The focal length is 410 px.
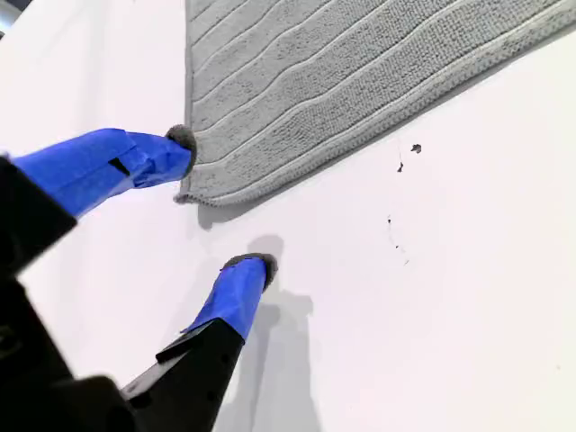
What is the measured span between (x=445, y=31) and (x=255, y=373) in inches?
5.97

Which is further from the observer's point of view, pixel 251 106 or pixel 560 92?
pixel 251 106

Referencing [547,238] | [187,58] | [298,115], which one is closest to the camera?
[547,238]

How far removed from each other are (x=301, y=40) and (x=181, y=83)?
0.097 metres

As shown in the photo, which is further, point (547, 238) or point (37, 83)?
point (37, 83)

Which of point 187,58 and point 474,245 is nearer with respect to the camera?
point 474,245

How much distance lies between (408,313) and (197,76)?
18.7cm

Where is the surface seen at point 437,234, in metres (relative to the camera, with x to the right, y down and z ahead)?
(0.050, 0.006, 0.138)

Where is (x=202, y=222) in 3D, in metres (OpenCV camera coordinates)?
(-0.045, 0.004, 0.206)

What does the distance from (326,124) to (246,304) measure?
0.094m

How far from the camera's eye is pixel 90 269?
0.819 feet

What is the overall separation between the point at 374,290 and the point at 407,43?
10.0 cm

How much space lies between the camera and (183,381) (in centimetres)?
8.4

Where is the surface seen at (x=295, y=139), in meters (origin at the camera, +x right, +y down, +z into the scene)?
(0.002, -0.035, 0.185)

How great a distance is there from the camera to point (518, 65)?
0.458 ft

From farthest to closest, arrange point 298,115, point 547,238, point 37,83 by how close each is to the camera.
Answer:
point 37,83
point 298,115
point 547,238

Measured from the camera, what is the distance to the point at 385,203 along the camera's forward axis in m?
0.153

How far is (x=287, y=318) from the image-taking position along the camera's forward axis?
6.32 inches

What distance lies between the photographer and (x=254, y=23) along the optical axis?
23.0cm

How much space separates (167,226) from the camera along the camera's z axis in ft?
0.722

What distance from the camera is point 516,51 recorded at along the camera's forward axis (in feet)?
0.463

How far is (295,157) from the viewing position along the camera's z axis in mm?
182

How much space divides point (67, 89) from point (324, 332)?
35.6cm
